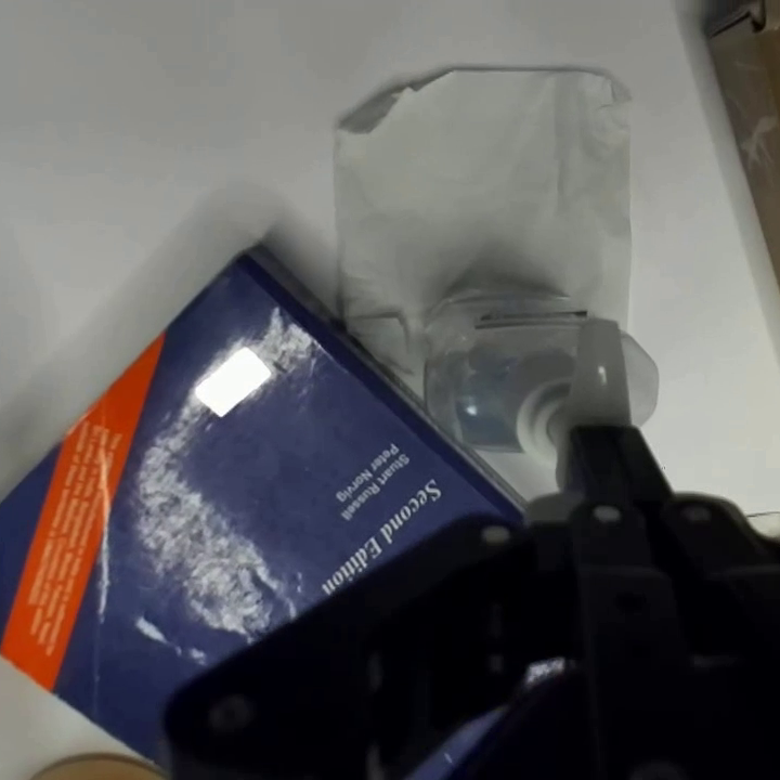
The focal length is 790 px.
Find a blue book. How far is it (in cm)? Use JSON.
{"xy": [251, 472], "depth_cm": 29.9}
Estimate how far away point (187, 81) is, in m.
0.303
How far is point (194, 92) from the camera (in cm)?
30.4
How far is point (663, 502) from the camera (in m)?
0.135
